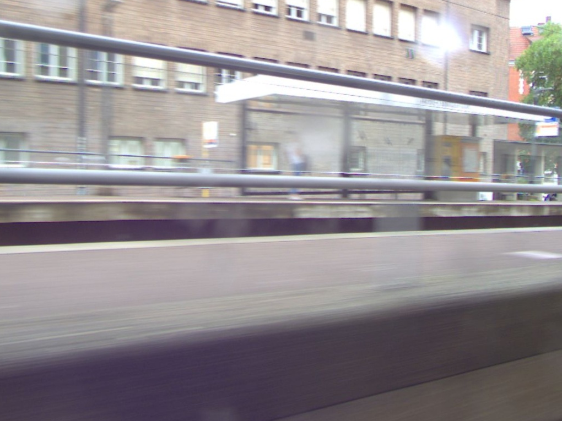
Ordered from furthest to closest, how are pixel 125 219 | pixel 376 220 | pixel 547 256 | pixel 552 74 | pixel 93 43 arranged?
pixel 552 74
pixel 376 220
pixel 125 219
pixel 547 256
pixel 93 43

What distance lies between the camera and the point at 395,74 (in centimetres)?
2693

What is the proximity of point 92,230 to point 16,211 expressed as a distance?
1.79 meters

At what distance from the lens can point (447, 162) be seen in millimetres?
18434

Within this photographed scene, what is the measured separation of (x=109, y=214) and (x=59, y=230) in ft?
3.57

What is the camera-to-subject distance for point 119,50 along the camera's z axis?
1.71 metres

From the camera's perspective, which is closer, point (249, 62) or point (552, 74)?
point (249, 62)

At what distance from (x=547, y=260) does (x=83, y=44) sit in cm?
346

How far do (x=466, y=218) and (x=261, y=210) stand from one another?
327 inches

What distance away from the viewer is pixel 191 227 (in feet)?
37.9

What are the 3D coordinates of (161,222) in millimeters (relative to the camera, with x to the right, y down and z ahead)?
(-2519, 235, 11083)

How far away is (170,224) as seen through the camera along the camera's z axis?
11192mm

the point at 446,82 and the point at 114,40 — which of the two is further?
the point at 446,82

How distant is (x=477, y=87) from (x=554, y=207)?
16.1m

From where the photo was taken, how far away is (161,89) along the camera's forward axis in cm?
1938

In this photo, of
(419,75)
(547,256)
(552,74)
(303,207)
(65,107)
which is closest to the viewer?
(547,256)

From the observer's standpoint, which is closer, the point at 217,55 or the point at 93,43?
the point at 93,43

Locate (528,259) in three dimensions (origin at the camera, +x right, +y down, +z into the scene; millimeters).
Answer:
(1623, 308, 3868)

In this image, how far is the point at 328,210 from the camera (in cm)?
1293

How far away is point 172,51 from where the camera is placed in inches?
73.0

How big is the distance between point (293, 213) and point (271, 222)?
29.8 inches

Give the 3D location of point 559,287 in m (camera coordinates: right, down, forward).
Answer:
(1.46, 0.39, 3.12)

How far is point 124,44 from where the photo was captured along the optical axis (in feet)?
5.67
